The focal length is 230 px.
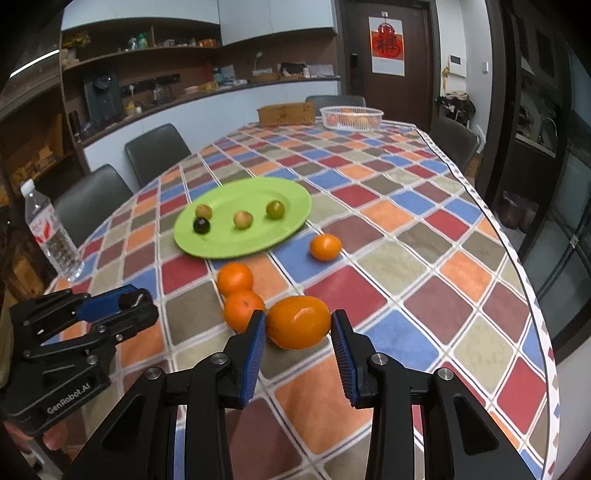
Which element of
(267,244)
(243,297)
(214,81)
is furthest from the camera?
(214,81)

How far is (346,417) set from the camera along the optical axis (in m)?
0.14

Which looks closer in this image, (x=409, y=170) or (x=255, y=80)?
(x=409, y=170)

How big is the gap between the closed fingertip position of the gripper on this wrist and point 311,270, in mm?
132

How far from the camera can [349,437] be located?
0.13 metres

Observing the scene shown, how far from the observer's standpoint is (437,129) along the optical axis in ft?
2.11

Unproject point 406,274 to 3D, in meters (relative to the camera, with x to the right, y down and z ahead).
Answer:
(0.124, 0.023, 0.243)

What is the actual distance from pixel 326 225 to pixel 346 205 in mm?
64

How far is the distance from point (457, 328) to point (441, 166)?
48.4cm

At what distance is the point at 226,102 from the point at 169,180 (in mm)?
1440

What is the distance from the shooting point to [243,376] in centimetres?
7.1

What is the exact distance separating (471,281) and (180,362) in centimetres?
34.0

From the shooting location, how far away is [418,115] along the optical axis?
1.80m

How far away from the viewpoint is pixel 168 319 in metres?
0.22

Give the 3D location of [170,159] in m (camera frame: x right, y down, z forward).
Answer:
(-0.700, -0.519, 1.025)

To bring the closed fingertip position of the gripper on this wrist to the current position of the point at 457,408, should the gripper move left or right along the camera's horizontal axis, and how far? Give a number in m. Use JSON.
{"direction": "right", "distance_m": 0.052}

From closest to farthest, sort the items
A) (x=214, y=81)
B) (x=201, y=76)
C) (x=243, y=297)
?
1. (x=243, y=297)
2. (x=201, y=76)
3. (x=214, y=81)

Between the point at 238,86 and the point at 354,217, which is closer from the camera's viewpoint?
the point at 354,217

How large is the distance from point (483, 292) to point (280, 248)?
267mm

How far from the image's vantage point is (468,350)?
162mm

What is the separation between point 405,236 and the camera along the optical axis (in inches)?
11.46

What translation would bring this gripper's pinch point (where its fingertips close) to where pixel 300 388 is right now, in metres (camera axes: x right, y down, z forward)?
(0.000, 0.074, 0.034)

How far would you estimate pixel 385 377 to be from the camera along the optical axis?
0.07 metres

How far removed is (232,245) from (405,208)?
10.77 inches

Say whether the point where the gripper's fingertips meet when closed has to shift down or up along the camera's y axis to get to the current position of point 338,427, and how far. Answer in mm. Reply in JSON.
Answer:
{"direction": "down", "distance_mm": 96}

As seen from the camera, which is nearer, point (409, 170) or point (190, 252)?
point (190, 252)

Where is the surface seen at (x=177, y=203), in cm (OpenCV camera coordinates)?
(-26.1, -11.0, 43.2)
